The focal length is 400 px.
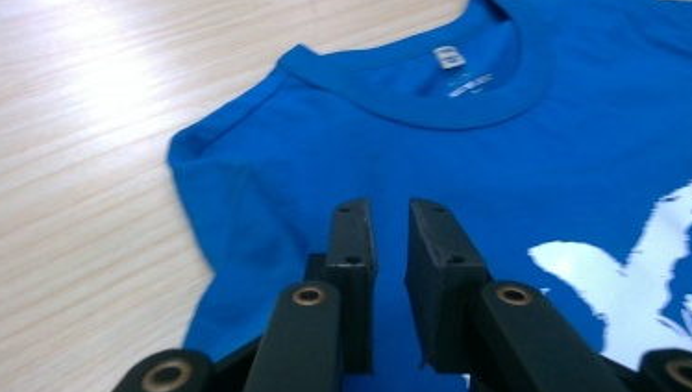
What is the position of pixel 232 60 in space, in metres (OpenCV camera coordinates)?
(-0.057, -0.068, 0.204)

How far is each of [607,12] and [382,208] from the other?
18.9cm

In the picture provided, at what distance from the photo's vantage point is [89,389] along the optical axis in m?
0.120

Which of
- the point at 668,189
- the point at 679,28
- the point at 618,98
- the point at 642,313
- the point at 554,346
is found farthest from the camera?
the point at 679,28

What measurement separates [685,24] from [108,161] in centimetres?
31.5

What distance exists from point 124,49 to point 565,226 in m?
0.220

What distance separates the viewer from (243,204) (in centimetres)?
14.5

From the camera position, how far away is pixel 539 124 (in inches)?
7.15

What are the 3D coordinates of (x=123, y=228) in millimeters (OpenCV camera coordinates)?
(-82, 12, 150)

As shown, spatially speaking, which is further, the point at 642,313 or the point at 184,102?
the point at 184,102

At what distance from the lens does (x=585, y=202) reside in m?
0.157

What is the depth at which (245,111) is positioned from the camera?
7.03 inches

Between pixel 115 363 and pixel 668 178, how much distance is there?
22.1 centimetres

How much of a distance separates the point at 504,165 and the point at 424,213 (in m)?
0.086

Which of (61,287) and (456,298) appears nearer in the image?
(456,298)

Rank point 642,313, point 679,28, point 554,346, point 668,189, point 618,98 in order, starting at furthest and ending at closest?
1. point 679,28
2. point 618,98
3. point 668,189
4. point 642,313
5. point 554,346

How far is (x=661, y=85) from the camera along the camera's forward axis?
199 mm

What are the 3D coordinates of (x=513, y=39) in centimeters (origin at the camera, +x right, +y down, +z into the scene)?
(8.9, -8.3, 21.0)

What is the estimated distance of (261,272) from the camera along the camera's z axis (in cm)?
12.1

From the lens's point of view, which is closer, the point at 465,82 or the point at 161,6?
the point at 465,82

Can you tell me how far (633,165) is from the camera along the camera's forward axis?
0.556ft

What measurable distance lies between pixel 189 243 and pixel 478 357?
0.111 metres

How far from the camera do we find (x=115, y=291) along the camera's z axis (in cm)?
13.7
